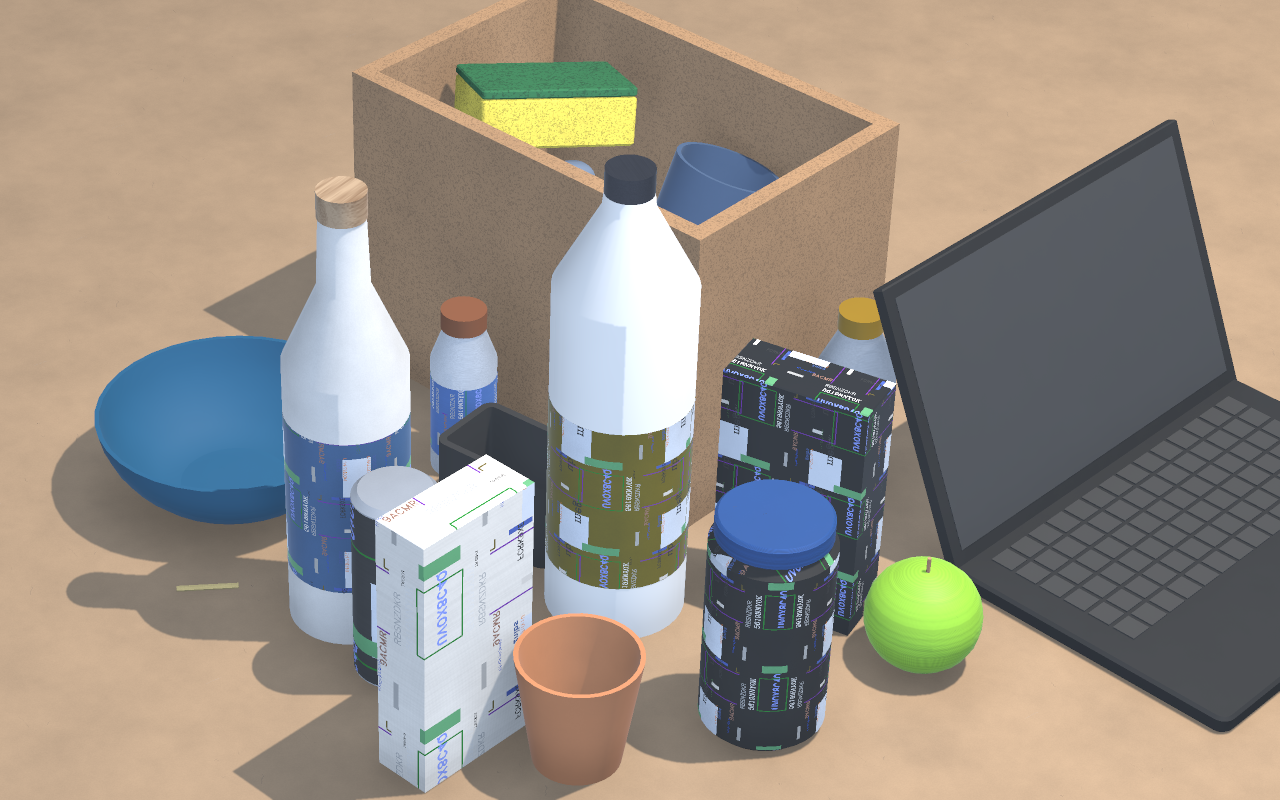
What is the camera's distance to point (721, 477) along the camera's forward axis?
1893mm

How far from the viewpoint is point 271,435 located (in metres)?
2.051

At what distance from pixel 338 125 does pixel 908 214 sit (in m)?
0.451

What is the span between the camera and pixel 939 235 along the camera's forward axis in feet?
7.557

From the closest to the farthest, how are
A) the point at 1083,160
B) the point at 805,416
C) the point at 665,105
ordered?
the point at 805,416 < the point at 665,105 < the point at 1083,160

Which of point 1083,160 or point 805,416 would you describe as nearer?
point 805,416

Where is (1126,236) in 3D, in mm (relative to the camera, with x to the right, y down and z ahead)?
(324, -109, 2052)

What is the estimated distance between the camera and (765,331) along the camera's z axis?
197.1cm

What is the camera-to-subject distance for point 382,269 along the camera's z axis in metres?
2.094

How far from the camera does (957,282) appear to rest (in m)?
1.940

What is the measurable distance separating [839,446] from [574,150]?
0.449 m

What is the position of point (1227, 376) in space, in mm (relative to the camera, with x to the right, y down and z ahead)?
(406, -16, 2132)

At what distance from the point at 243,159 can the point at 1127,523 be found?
0.765 m

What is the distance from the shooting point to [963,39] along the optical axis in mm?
2560

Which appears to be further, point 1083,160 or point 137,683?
point 1083,160

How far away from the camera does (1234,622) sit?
6.284 feet

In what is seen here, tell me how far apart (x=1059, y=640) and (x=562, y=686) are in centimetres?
32.0
